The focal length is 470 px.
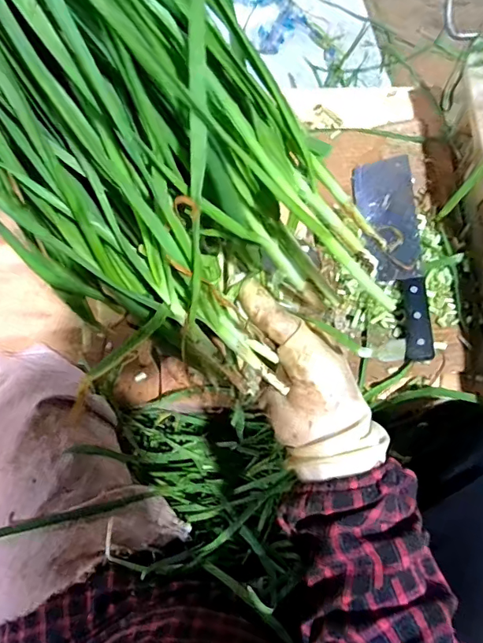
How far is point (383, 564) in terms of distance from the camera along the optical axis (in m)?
0.267

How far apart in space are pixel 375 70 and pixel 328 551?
3.285 ft

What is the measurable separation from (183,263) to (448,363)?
401 millimetres

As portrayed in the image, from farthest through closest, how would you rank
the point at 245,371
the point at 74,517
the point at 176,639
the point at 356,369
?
the point at 356,369, the point at 74,517, the point at 176,639, the point at 245,371

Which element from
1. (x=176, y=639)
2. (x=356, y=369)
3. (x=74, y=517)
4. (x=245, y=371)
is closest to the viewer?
(x=245, y=371)

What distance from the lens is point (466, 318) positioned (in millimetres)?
542

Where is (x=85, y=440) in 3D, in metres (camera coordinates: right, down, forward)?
(-0.155, 0.120, 0.459)

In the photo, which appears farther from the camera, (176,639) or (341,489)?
(176,639)

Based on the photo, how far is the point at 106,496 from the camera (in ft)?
1.449

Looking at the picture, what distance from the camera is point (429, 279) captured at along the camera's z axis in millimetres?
559

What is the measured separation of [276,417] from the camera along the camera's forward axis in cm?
32.6

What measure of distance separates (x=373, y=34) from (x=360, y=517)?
1062 millimetres

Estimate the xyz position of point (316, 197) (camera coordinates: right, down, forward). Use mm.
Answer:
(45, -72, 282)

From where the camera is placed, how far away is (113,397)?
0.532 meters

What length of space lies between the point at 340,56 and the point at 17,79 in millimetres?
975

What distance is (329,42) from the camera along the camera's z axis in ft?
3.372

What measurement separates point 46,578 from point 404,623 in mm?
300

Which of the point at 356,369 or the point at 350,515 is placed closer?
the point at 350,515

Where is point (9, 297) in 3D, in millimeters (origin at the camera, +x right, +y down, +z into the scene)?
(-284, -27, 585)

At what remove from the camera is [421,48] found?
1.030m

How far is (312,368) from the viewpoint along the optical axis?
0.971ft

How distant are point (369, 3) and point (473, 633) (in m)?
1.181

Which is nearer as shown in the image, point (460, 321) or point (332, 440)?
point (332, 440)
